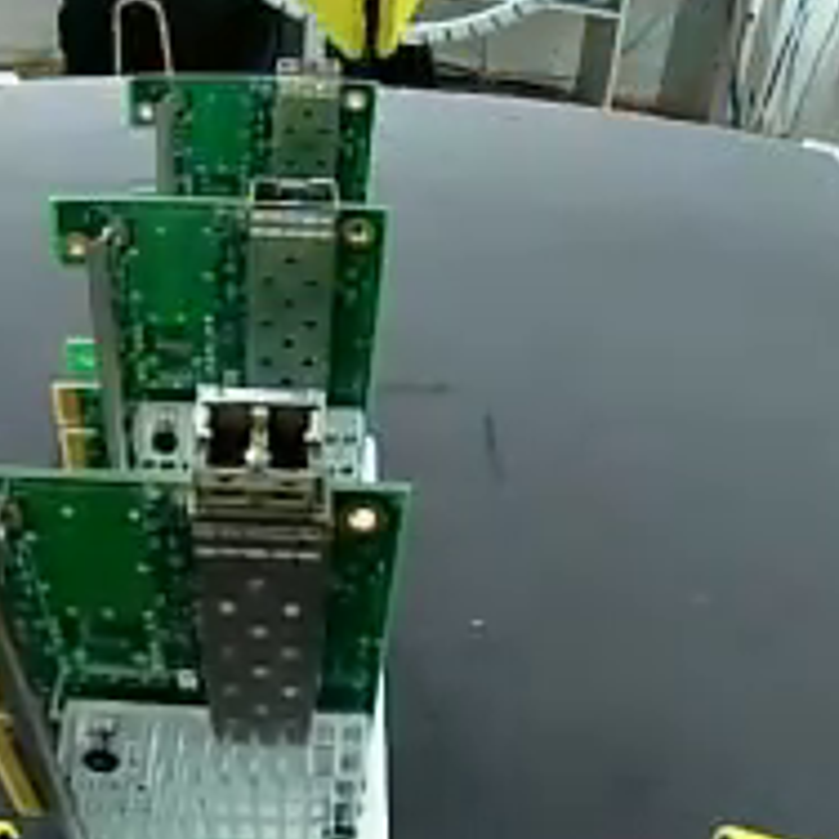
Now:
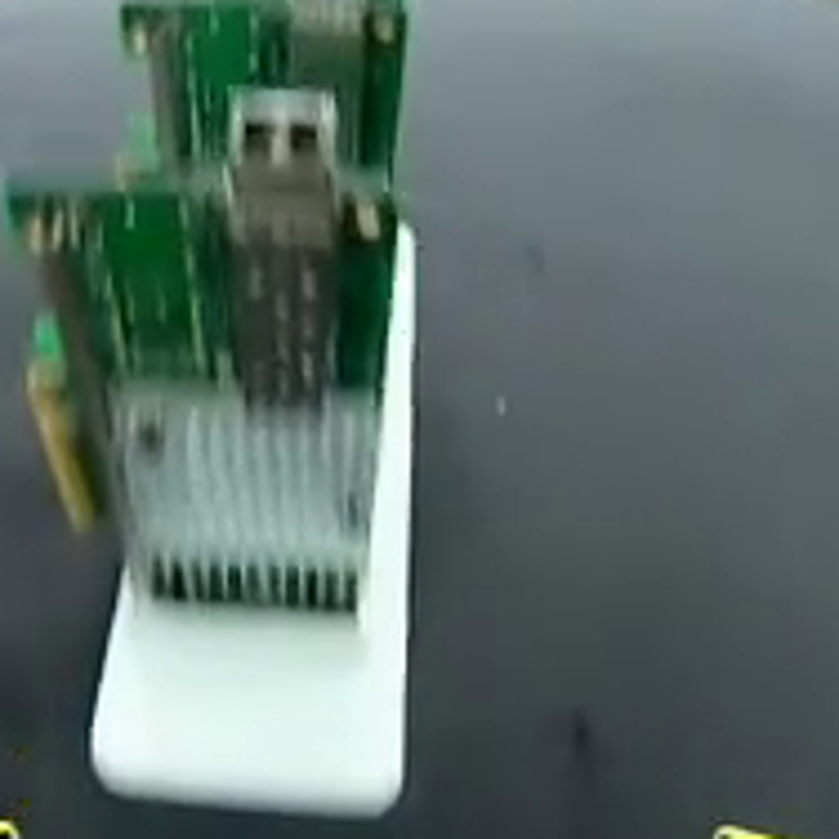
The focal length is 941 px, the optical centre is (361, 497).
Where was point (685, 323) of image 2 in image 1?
[664, 514]
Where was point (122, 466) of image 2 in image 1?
[70, 767]
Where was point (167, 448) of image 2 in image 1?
[121, 751]
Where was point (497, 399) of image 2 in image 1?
[472, 615]
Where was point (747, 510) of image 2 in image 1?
[742, 720]
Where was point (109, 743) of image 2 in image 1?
out of view
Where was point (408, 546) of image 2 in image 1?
[384, 789]
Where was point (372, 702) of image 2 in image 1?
out of view
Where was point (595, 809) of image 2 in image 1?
out of view
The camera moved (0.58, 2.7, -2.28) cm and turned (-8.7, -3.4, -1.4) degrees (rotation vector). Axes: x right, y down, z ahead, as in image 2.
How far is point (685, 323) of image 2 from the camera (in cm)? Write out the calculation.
Same point in image 1: (664, 514)
Lens distortion: too large to triangulate
Estimated depth ~ 34.9 cm
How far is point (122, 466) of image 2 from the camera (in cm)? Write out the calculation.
Same point in image 1: (70, 767)
Lens distortion: too large to triangulate
Estimated depth ~ 17.7 cm
